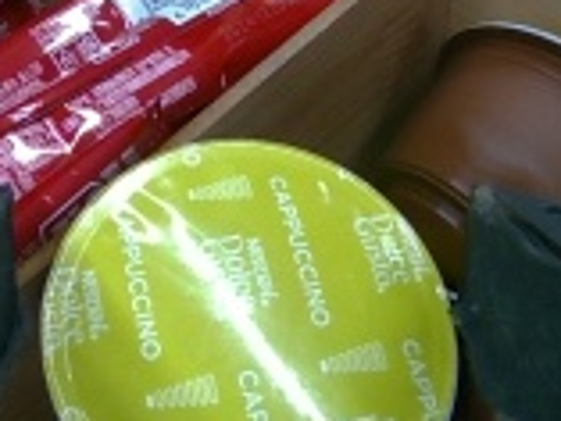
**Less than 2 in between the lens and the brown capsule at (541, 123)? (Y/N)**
N

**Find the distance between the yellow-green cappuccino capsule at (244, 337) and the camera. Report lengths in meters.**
The yellow-green cappuccino capsule at (244, 337) is at a depth of 0.097 m.

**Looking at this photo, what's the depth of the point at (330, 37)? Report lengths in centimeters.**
From the viewpoint of this photo, the point at (330, 37) is 12.0 cm away.

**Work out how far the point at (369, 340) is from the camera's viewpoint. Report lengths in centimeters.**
In this image, the depth of the point at (369, 340) is roughly 9.8 cm.

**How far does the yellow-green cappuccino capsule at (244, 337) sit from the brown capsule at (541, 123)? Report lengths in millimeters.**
Taking depth into account, the brown capsule at (541, 123) and the yellow-green cappuccino capsule at (244, 337) are 61 mm apart.

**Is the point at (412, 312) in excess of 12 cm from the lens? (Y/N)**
N

